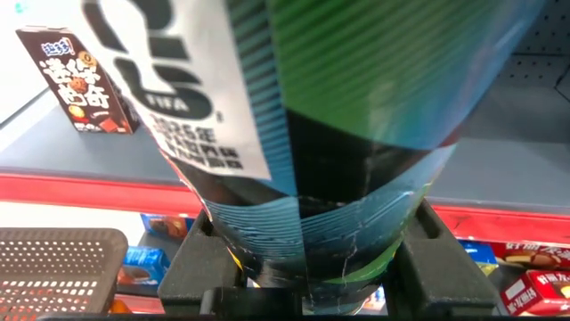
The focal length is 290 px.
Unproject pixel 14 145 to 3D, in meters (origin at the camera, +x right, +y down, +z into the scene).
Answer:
(-0.371, -0.025, 0.402)

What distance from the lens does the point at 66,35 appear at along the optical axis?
1.073ft

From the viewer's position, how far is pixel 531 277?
57.5 centimetres

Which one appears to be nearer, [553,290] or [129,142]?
[129,142]

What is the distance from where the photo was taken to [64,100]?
39.0 centimetres

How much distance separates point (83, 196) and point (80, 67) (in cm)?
16.1

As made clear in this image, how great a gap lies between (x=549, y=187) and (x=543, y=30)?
285mm

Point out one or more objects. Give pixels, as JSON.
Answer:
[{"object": "wire cart basket", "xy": [53, 267]}]

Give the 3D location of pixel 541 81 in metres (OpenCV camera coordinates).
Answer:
(0.486, -0.155, 0.552)

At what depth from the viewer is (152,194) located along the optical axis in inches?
14.40

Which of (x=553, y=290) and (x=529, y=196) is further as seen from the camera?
(x=553, y=290)

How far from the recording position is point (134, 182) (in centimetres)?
36.5

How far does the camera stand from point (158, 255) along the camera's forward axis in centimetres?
63.2

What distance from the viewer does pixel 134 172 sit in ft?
1.219

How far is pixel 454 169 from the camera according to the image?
38.8 centimetres

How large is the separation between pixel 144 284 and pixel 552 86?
0.940 metres

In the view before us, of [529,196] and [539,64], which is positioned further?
[539,64]

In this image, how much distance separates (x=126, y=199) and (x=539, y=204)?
509 mm
